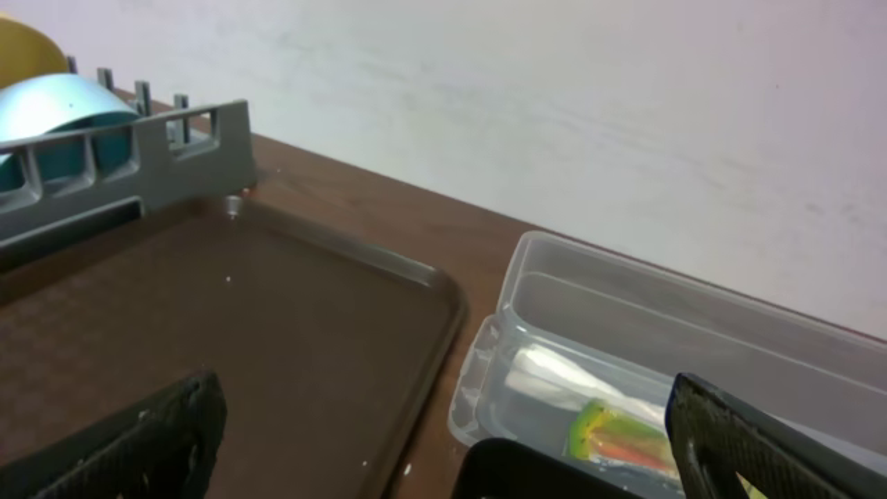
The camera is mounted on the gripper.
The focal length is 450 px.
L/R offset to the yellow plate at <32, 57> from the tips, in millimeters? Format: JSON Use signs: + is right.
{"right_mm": -307}
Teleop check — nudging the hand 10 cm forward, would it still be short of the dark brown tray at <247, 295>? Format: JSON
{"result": true}
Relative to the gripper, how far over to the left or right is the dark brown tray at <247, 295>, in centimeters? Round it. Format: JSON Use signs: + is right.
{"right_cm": -16}
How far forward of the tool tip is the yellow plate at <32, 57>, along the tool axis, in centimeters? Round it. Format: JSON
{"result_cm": 29}
